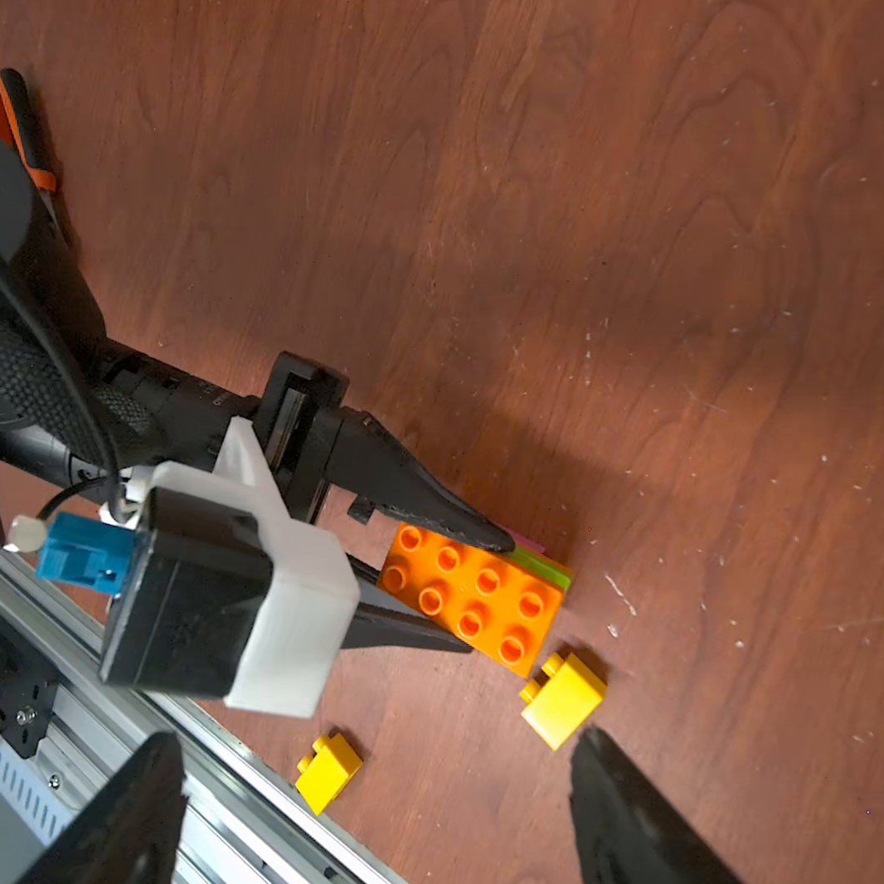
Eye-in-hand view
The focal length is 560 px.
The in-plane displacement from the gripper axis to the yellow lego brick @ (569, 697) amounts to 7.8 cm right and 10.4 cm down.
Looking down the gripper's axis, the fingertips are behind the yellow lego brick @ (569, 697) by 10.4 cm.
